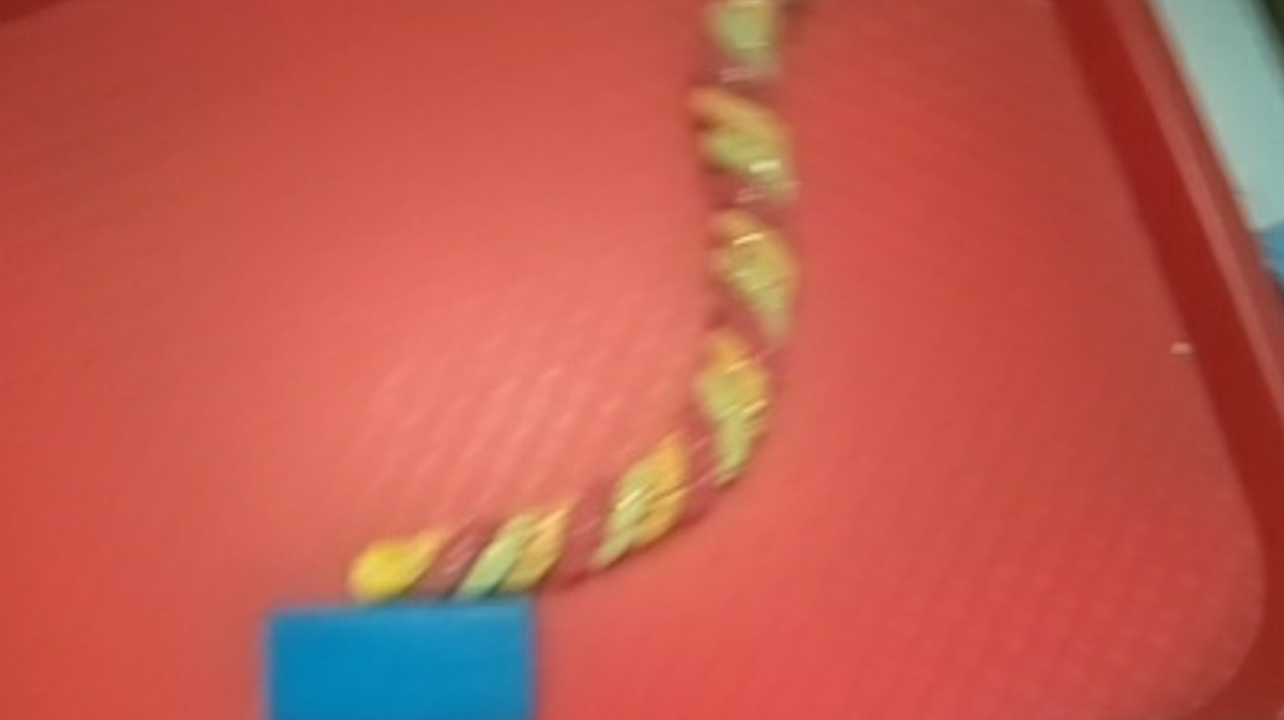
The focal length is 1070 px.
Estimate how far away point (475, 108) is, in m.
0.269
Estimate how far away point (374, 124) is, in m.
0.268
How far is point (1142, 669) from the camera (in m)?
0.253
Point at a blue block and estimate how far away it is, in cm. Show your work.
Position in the image: (361, 672)
Opposite edges: (265, 679), (534, 665)
Apparent span = √((534 - 265)² + (679 - 665)²) = 269 px
Physical span ≈ 6.1 cm
Depth = focal length · physical span / apparent span = 1070 · 6.1 / 269 = 24.3 cm
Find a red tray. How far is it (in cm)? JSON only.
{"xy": [215, 225], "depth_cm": 26.5}
